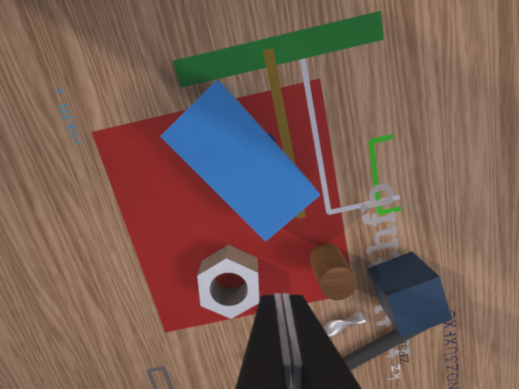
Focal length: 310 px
Input: How far is the cylinder near (332, 271) from where the fingertips are?
A) 0.07 meters B) 0.15 meters
Output: A)
Input: how much distance between gripper fingers and the block near (409, 293)
A) 0.03 meters B) 0.06 meters C) 0.11 meters D) 0.22 meters
Output: C)
Input: With a tolerance of 0.05 meters, is the gripper pointed at the nut near (223, 295)?
A) No B) Yes
Output: A)
